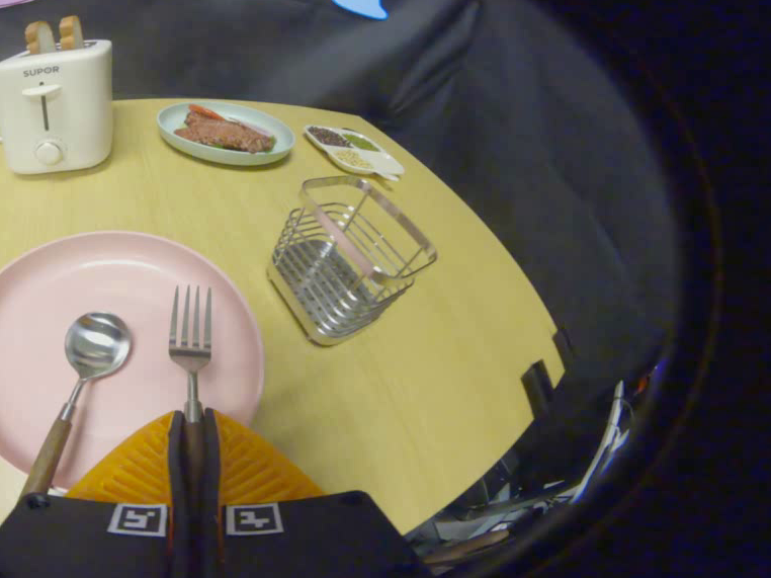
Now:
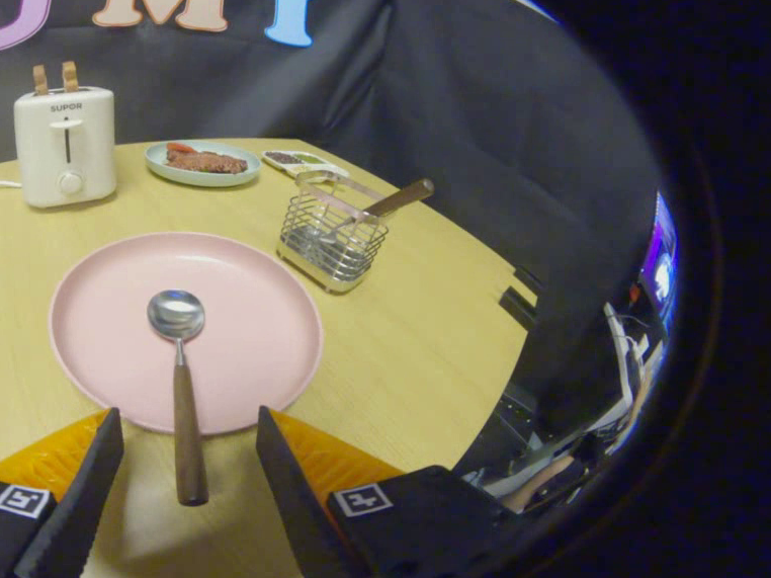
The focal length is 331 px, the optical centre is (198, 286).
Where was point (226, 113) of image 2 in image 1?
[282, 74]
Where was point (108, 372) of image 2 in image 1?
[9, 396]
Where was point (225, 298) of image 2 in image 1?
[161, 330]
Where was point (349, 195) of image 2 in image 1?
[396, 196]
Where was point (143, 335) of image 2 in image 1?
[58, 362]
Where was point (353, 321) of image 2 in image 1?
[325, 384]
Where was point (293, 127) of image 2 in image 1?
[356, 100]
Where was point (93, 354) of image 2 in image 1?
[1, 374]
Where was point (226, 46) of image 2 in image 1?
[285, 5]
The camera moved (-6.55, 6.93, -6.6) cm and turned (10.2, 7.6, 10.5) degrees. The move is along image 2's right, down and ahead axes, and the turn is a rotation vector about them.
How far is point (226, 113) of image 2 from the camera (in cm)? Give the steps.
Same point in image 1: (282, 74)
Lens distortion: too large to triangulate
Depth by eye ~ 77.1 cm
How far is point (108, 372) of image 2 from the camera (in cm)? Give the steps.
Same point in image 1: (9, 396)
Lens distortion: too large to triangulate
Depth by eye ~ 21.1 cm
